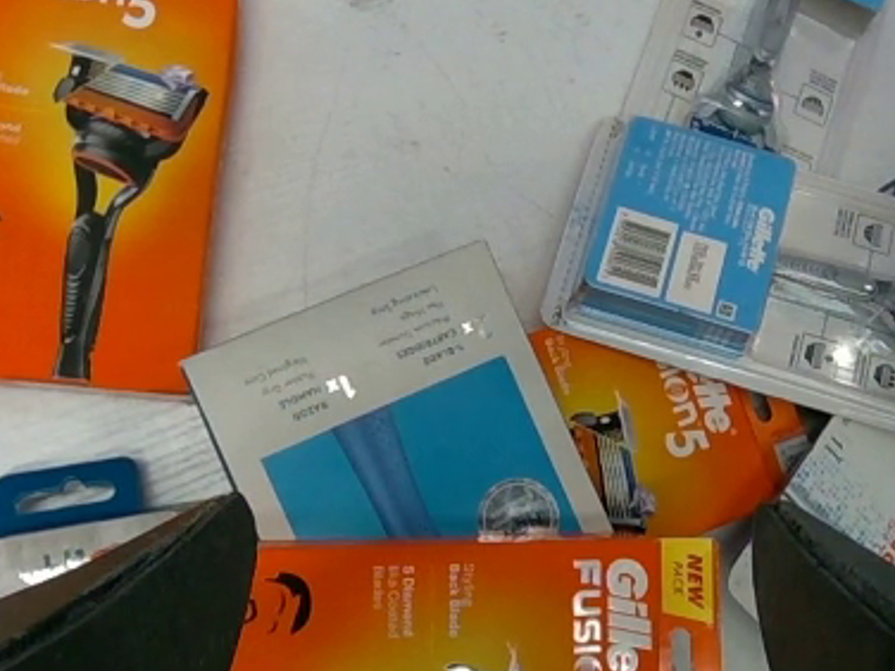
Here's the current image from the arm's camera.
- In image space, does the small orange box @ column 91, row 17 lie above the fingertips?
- Yes.
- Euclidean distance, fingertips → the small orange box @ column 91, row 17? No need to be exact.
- 0.30 m.
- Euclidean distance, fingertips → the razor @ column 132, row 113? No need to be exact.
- 0.27 m.
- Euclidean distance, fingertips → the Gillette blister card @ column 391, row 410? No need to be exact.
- 0.17 m.
